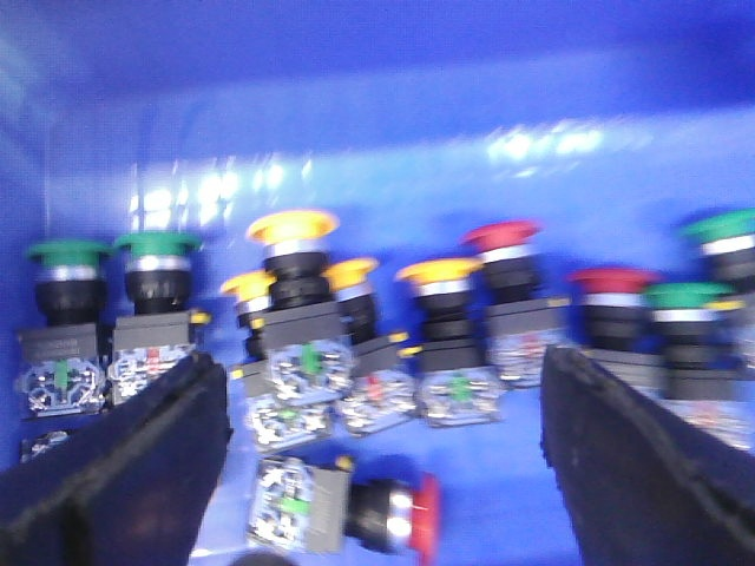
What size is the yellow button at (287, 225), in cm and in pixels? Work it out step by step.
Real size ~ 3.9 cm
Opposite edges: (246, 231), (336, 220)
Size in the image = sqrt((336 - 246)**2 + (231 - 220)**2) = 91 px
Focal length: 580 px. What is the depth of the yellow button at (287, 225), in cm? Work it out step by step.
Depth = focal length * real size / size in the image = 580 * 3.9 / 91 = 24.9 cm
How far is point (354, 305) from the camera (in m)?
0.263
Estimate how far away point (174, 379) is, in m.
0.090
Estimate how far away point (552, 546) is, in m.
0.269
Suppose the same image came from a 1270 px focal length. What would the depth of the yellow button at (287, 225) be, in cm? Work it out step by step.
Depth = focal length * real size / size in the image = 1270 * 3.9 / 91 = 54.4 cm
